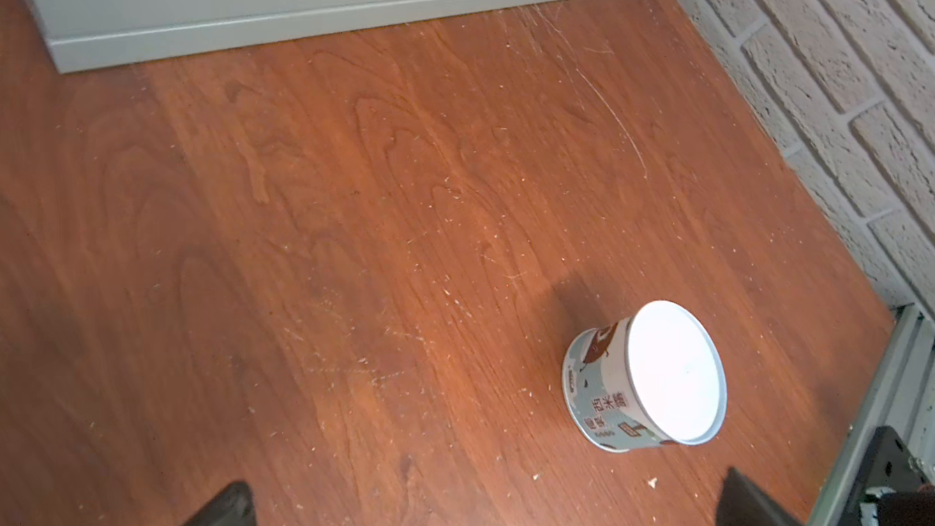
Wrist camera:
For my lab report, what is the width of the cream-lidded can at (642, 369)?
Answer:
roughly 9.7 cm
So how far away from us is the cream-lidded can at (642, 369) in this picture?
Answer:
roughly 25.7 cm
